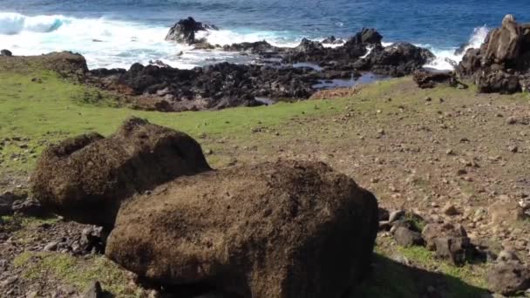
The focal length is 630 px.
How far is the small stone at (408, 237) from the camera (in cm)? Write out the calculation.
Endpoints: (393, 233), (424, 243)
Actual span ≈ 43.5 cm
Span in pixels = √((424 − 393)² + (243 − 233)²) = 33 px
Distance = focal length × actual span / span in pixels = 630 × 43.5 / 33 = 830.5 cm
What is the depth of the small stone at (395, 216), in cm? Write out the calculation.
Endpoints: (388, 219), (404, 211)
Actual span ≈ 26.6 cm
Span in pixels = √((404 − 388)² + (219 − 211)²) = 18 px
Distance = focal length × actual span / span in pixels = 630 × 26.6 / 18 = 931.0 cm
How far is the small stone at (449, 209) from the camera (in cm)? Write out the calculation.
Endpoints: (441, 210), (457, 210)
Actual span ≈ 26.0 cm
Span in pixels = 457 − 441 = 16 px
Distance = focal length × actual span / span in pixels = 630 × 26.0 / 16 = 1023.8 cm
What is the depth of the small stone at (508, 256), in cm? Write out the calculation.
Endpoints: (496, 258), (519, 259)
Actual span ≈ 29.7 cm
Span in pixels = √((519 − 496)² + (259 − 258)²) = 23 px
Distance = focal length × actual span / span in pixels = 630 × 29.7 / 23 = 813.5 cm
